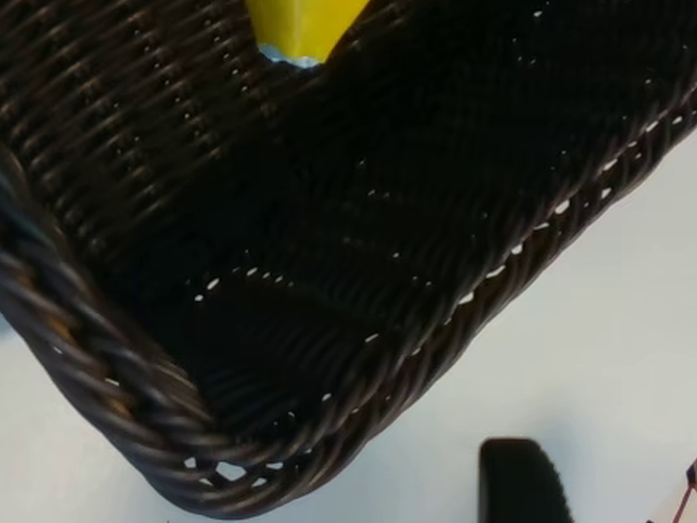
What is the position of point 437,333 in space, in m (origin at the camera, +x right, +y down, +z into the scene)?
(0.015, 0.012, 0.139)

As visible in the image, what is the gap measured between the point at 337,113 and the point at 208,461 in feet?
0.29

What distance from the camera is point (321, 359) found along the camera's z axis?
139mm

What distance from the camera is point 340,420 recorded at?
131 mm

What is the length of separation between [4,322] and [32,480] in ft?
0.12

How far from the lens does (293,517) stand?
0.737 feet

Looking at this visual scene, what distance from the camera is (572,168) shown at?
0.503 ft

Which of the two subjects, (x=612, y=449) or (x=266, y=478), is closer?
(x=266, y=478)

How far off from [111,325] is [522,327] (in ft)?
0.58

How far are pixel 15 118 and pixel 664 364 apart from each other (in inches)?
9.91

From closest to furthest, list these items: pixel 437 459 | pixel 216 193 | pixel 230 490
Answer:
pixel 230 490
pixel 216 193
pixel 437 459

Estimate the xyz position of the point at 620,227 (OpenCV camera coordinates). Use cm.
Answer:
(9.2, -1.2, 28.6)

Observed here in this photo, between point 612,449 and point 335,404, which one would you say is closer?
point 335,404

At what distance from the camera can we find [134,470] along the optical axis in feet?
0.63

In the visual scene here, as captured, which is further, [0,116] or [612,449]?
[612,449]

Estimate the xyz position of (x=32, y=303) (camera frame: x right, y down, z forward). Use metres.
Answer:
(-0.040, 0.005, 0.106)

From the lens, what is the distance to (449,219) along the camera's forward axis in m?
0.16

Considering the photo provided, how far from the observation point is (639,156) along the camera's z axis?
0.523 feet

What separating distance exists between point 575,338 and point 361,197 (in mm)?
138

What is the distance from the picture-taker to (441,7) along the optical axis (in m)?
0.19

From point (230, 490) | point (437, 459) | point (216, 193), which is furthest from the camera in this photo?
point (437, 459)

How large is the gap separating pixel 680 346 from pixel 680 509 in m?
0.15

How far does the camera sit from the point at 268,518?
0.722 feet
